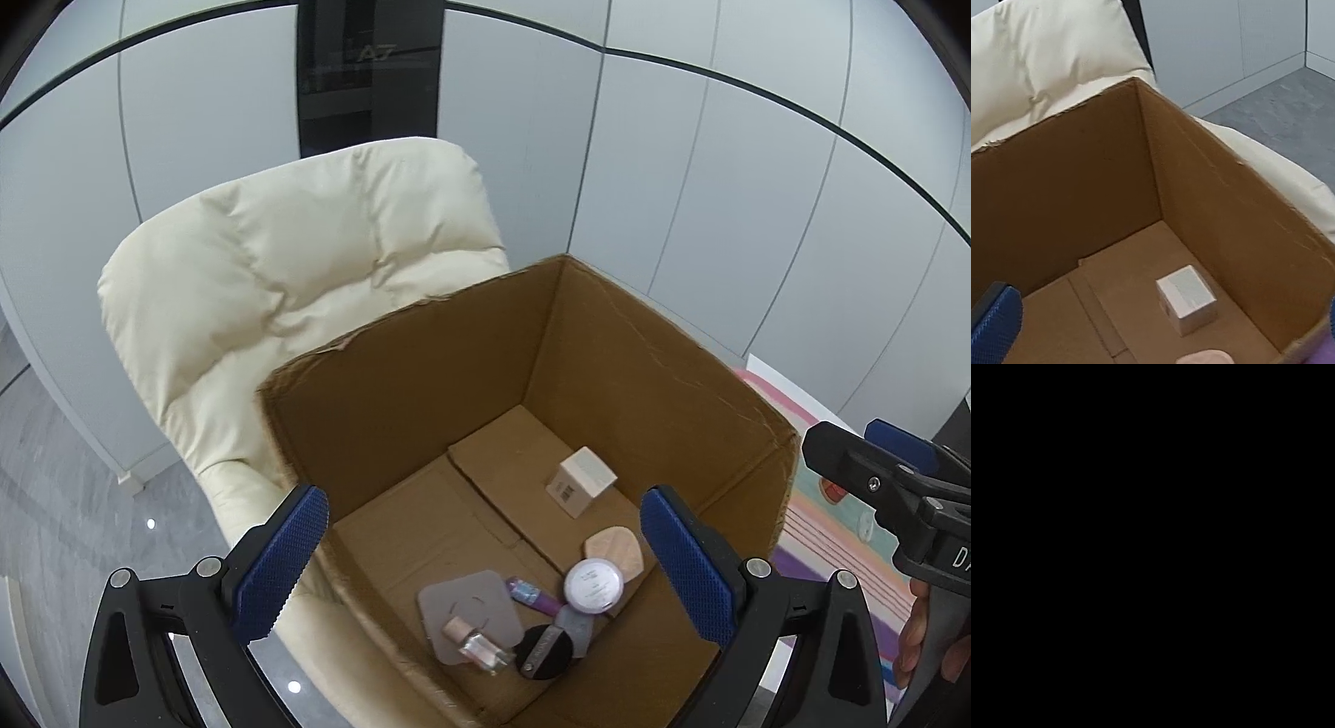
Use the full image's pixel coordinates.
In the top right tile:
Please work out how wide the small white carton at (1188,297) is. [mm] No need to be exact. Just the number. 51
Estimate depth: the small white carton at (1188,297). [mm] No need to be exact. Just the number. 361
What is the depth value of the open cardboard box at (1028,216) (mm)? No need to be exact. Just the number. 372
